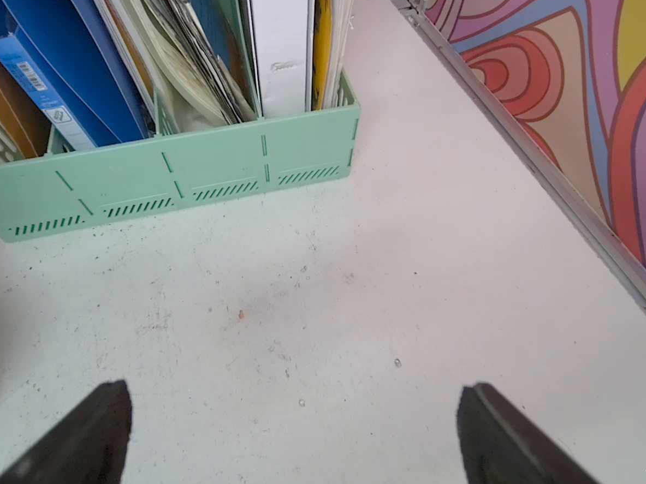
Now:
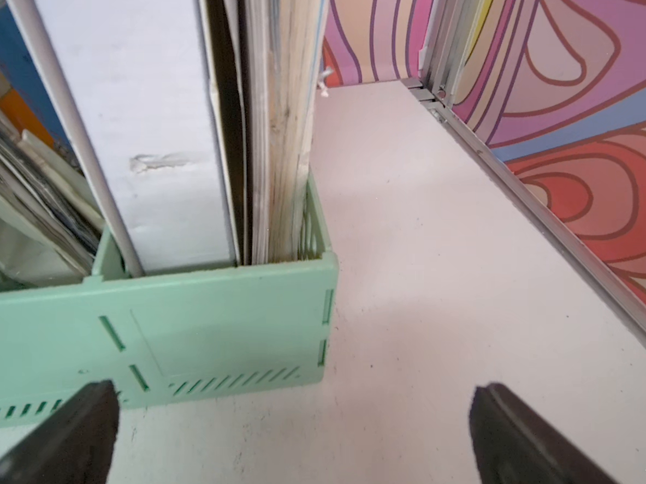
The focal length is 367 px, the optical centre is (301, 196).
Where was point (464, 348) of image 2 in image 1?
[420, 159]
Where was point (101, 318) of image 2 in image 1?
[261, 136]
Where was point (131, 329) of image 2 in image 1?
[270, 143]
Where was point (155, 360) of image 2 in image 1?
[276, 162]
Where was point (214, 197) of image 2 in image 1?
[302, 81]
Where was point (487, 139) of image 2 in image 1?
[448, 36]
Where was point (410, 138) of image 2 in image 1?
[392, 41]
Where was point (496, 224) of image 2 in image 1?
[444, 95]
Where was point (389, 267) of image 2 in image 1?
[380, 123]
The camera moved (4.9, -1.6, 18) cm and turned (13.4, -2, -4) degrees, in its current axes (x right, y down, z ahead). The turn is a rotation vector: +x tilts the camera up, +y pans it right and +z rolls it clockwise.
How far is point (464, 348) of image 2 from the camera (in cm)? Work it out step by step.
Match in image 1: (420, 159)
Lens distortion: small, but non-square pixels can throw off triangulation
Depth ≈ 20.4 cm
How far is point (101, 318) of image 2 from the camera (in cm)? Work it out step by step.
Match in image 1: (261, 136)
Lens distortion: small, but non-square pixels can throw off triangulation
Depth ≈ 13.0 cm
